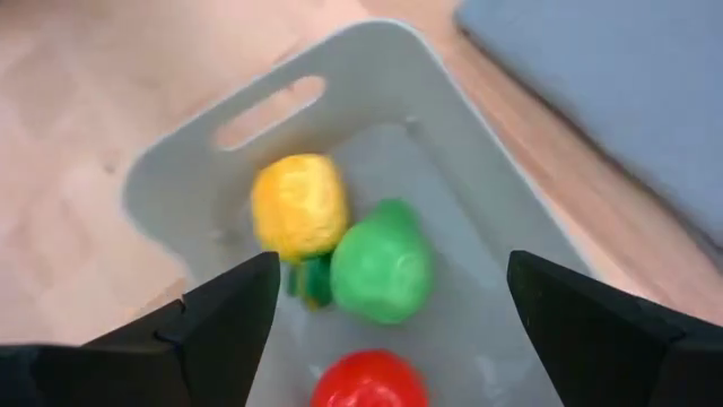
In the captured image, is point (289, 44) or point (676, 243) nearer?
point (676, 243)

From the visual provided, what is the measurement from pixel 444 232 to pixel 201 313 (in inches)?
5.92

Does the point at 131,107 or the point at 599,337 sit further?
the point at 131,107

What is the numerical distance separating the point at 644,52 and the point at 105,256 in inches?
13.17

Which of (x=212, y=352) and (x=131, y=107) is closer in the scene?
(x=212, y=352)

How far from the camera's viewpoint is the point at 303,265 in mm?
173

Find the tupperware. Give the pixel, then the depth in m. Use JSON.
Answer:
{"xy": [353, 62], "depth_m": 0.157}

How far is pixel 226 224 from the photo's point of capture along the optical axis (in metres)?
0.207

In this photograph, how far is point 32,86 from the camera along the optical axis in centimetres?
26.2

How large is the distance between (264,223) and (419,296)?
0.250ft

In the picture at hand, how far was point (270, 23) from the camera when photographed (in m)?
0.244

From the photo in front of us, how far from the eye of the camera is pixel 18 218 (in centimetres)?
24.2

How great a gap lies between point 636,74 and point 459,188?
11.3 centimetres

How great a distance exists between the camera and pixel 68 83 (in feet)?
0.848

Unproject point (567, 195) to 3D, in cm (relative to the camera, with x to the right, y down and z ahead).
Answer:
(10.9, -0.7, 19.5)

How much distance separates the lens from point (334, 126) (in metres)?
0.196

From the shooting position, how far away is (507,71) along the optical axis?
0.214 metres

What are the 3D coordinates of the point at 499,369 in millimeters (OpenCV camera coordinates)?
(68, 81, 183)
